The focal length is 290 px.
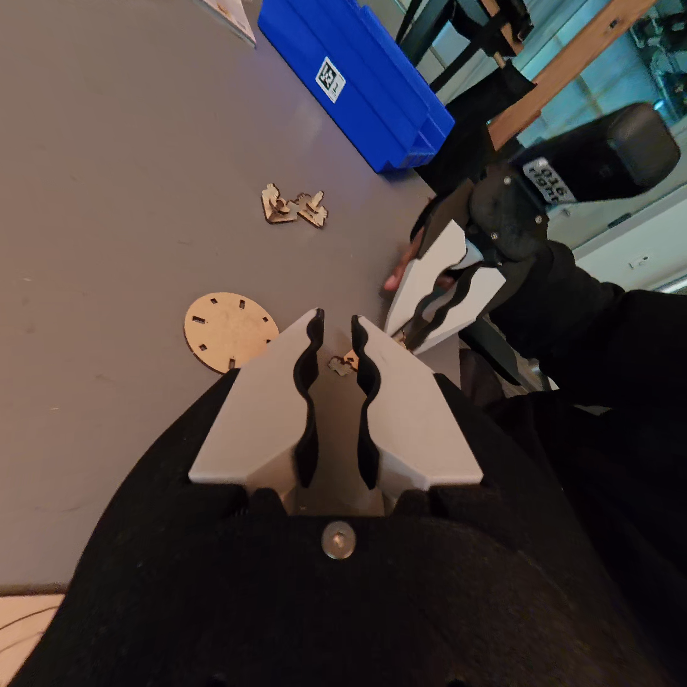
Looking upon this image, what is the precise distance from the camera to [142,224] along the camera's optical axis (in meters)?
0.16

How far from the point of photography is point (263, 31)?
16.20 inches

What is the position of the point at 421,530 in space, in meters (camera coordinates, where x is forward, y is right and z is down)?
(0.051, 0.014, 0.033)

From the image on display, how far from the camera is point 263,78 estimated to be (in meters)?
0.34

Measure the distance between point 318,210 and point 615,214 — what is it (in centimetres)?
361.0

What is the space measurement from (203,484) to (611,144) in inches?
8.89

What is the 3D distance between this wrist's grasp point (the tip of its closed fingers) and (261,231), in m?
0.11

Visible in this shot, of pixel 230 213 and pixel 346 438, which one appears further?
pixel 230 213

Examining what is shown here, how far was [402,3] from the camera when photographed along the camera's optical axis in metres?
4.19

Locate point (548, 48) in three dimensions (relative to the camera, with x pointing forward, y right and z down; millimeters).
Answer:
(4222, 3000, -4316)

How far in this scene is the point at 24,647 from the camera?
7.6 centimetres

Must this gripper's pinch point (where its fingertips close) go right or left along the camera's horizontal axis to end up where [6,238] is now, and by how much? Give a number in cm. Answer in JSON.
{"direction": "left", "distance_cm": 13.8}

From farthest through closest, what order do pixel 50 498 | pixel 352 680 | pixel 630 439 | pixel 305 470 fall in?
pixel 630 439 > pixel 50 498 > pixel 305 470 > pixel 352 680

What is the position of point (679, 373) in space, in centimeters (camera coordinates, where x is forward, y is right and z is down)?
(27.5, 32.0, 2.8)

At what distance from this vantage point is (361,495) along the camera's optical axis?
16.5 cm

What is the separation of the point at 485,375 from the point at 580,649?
477mm

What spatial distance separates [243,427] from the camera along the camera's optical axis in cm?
7.5

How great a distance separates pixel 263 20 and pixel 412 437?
594 millimetres

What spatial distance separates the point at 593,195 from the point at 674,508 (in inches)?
9.29

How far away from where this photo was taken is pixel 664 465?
0.23 meters

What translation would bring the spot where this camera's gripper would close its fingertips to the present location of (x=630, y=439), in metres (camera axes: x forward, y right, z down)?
(0.113, 0.265, 0.103)

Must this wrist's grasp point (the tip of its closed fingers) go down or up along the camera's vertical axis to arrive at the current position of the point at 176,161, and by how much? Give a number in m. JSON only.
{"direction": "up", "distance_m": 0.110}

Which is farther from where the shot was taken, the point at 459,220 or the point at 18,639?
the point at 459,220

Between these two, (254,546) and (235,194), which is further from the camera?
(235,194)

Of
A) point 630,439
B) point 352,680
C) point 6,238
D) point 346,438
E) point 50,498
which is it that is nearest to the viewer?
point 352,680

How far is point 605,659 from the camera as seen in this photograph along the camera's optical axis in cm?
3.9

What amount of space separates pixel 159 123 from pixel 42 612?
0.865 feet
